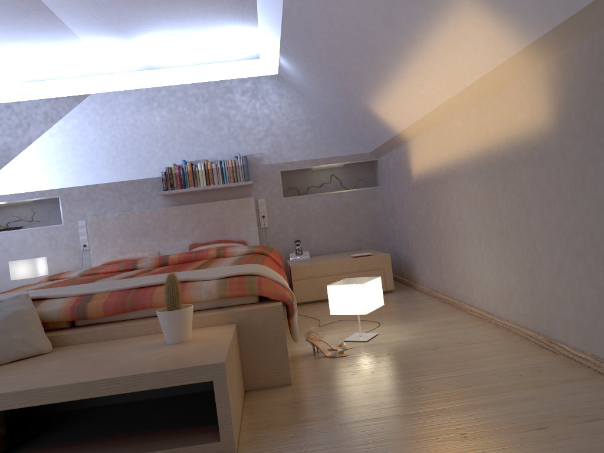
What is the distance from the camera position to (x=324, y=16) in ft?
10.8

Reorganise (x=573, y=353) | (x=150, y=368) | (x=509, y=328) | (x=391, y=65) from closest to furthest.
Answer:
(x=150, y=368) < (x=573, y=353) < (x=509, y=328) < (x=391, y=65)

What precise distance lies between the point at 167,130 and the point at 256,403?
373 cm

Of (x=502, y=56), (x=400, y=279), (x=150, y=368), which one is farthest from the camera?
(x=400, y=279)

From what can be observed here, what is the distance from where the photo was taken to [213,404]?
79.1 inches

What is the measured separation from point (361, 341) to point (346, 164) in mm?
2968

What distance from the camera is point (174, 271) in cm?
321

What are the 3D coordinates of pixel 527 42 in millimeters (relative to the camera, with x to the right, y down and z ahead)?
(911, -742, 2113)

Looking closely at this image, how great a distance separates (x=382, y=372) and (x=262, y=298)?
26.7 inches

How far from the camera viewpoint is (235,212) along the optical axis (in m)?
5.20

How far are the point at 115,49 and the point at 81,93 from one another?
87cm

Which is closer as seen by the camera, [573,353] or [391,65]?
[573,353]

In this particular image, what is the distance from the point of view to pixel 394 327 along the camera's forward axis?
10.4 feet

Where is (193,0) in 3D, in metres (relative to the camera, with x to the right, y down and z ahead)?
(-0.78, -1.63, 3.78)

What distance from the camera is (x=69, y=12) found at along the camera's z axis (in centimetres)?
372

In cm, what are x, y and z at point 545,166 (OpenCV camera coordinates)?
(104, -26, 223)

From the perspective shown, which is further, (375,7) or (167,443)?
(375,7)

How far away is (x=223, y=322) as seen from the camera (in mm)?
2290

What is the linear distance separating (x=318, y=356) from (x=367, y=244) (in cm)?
277

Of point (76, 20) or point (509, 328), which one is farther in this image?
point (76, 20)

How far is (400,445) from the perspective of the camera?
5.26 ft

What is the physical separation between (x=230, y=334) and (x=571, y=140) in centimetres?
153

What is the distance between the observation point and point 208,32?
443 centimetres
